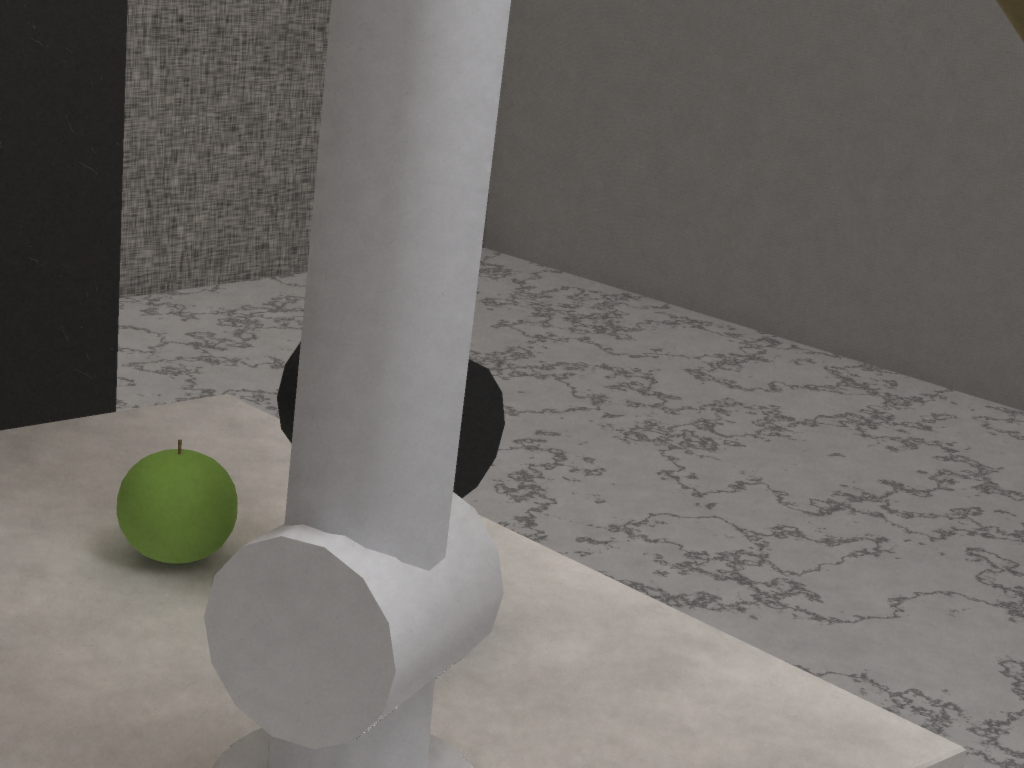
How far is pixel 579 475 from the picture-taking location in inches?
151.27

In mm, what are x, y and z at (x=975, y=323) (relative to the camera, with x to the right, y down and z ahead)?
(1117, -146, 4619)

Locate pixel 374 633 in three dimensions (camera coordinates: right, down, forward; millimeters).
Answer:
(-64, 116, 894)

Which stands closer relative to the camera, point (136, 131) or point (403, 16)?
point (403, 16)

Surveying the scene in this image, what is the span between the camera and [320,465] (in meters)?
0.908

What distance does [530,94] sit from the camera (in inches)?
217.67

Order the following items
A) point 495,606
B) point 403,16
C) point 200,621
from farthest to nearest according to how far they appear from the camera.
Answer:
point 200,621
point 495,606
point 403,16

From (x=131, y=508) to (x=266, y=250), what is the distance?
3894 millimetres

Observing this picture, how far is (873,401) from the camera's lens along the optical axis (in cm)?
453.2

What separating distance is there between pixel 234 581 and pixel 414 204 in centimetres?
20.6

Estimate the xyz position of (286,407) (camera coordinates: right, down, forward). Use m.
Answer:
(-0.144, 0.015, 1.221)

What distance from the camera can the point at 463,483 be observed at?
120.7 centimetres

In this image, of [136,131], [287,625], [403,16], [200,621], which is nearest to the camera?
[403,16]

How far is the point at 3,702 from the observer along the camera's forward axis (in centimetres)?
111.0

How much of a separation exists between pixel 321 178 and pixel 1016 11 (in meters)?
0.315

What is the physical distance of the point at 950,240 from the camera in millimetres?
4633

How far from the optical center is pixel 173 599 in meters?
1.270

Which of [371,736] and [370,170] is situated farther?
[371,736]

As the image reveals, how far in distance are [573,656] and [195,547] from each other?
0.270 m

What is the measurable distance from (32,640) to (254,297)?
380.7cm

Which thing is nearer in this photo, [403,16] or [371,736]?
[403,16]

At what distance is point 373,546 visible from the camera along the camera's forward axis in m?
0.913

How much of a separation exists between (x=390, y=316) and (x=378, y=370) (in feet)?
0.087
